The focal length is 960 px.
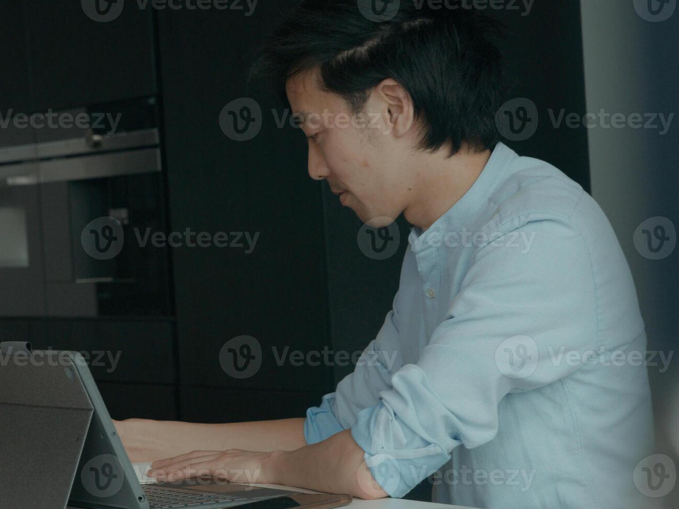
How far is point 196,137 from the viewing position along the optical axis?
2.65 metres

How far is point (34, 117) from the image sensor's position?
309 cm

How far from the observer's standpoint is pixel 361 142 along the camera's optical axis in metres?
1.28

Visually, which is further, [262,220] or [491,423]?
[262,220]

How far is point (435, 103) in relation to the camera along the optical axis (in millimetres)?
1279

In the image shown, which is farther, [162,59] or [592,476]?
[162,59]

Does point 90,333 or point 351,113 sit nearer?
point 351,113

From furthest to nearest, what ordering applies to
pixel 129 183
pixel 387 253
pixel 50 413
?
pixel 129 183 → pixel 387 253 → pixel 50 413

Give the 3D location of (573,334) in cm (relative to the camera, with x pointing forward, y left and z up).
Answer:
(112, -27, -9)

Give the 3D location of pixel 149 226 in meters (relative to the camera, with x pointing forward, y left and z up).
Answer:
(2.81, 0.55, 0.08)

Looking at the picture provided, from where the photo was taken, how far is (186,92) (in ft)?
8.73

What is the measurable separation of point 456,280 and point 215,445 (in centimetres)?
43

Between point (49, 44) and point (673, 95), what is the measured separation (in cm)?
216

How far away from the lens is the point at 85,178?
296 centimetres

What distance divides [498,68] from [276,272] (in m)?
1.20

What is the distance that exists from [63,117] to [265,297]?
0.99 m

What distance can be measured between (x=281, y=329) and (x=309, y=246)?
233 mm

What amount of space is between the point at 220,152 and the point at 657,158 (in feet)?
4.45

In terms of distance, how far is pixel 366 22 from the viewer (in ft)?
4.09

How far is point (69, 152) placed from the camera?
2989mm

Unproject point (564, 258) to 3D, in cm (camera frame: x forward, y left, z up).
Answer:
(112, -26, -1)

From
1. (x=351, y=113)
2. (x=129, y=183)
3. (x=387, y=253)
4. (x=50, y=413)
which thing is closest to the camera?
(x=50, y=413)

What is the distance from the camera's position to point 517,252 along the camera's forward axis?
1100 mm
